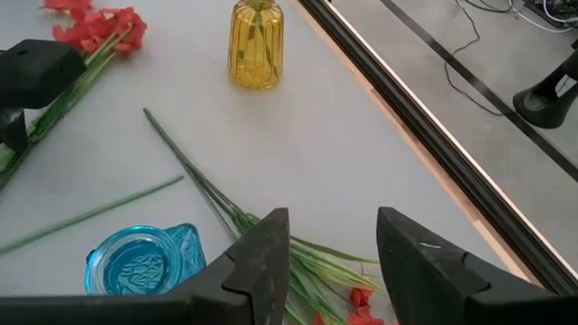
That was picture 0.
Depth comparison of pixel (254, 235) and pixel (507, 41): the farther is pixel (507, 41).
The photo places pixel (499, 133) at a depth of 178.0 centimeters.
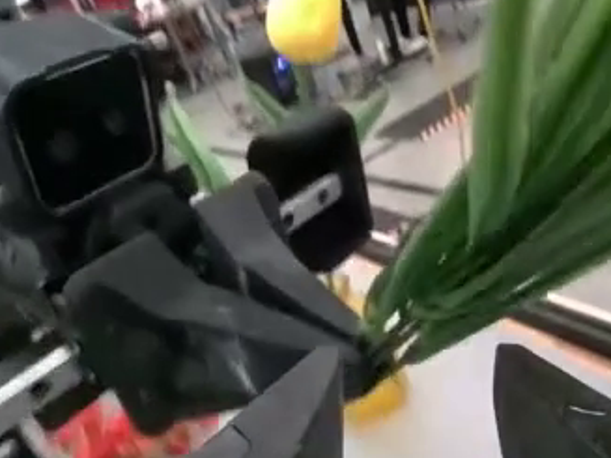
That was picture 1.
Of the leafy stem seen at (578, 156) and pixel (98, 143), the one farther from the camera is pixel (98, 143).
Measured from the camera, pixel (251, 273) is 18.2 centimeters away.
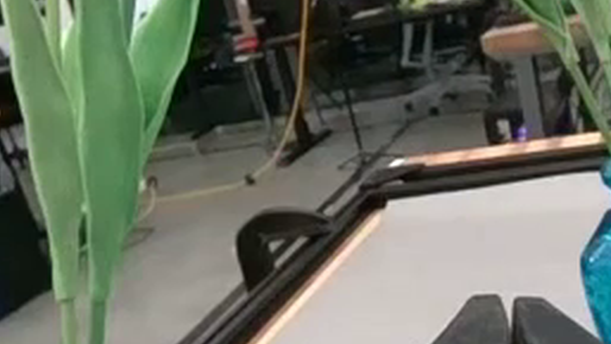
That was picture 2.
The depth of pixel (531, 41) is 196.6 centimeters.
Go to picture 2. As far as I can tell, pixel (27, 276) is 360.7 centimeters from the camera.
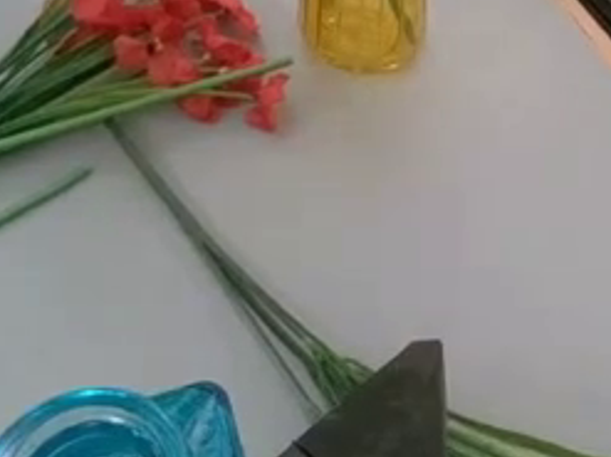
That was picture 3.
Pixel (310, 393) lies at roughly 33.4 centimeters from the camera.
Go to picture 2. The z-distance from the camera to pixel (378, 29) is 489.0 centimeters.
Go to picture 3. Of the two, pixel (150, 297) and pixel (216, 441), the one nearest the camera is pixel (216, 441).
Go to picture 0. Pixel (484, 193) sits 37.1 centimeters from the camera.
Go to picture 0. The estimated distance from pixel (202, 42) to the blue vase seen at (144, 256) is 35.0 centimeters.
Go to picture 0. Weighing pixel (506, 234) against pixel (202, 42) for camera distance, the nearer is pixel (506, 234).
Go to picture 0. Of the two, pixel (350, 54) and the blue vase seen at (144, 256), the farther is pixel (350, 54).
